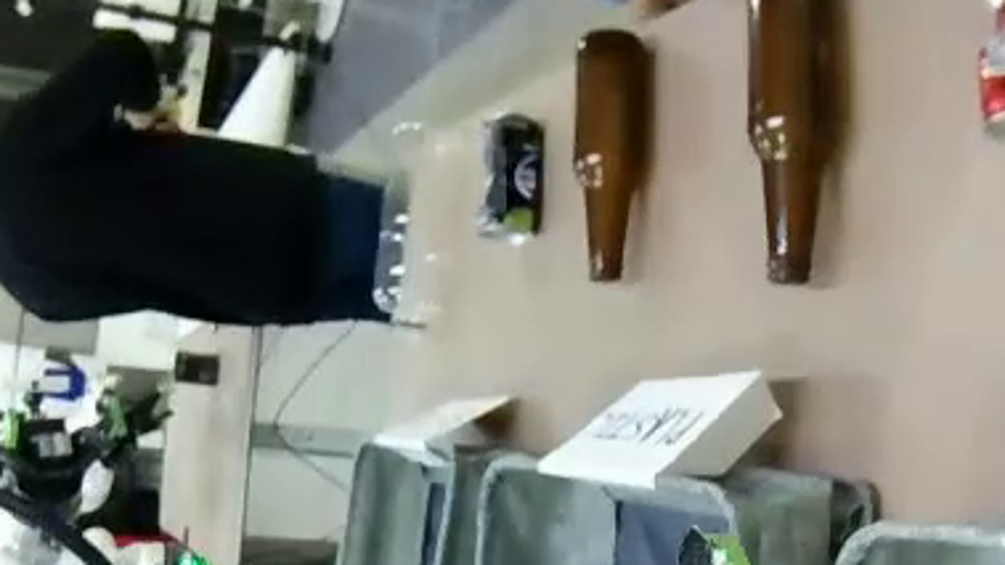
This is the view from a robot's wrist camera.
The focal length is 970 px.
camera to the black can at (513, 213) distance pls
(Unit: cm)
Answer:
Roughly 85.1 centimetres from the viewpoint.
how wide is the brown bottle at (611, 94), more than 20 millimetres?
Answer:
Yes
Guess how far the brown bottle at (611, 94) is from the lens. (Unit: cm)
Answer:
69.2 centimetres, roughly.
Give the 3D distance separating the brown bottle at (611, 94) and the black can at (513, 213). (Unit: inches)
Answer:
Looks like 7.1 inches.
